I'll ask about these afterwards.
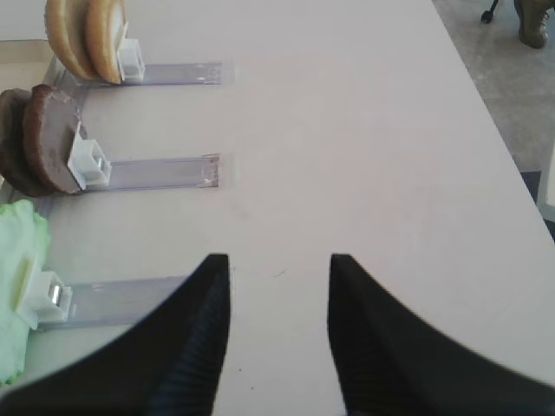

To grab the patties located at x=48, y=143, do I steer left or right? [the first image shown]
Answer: left
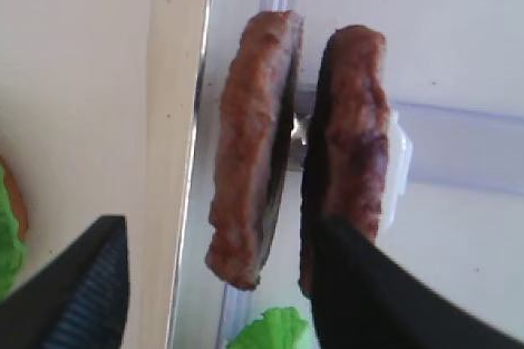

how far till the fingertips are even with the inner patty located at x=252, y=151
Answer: 28 mm
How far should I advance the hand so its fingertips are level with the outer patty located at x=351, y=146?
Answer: 22 mm
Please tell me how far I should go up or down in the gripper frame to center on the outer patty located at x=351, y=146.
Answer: up 16 mm
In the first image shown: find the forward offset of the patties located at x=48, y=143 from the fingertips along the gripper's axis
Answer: 214 mm
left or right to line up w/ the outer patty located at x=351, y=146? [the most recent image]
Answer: right
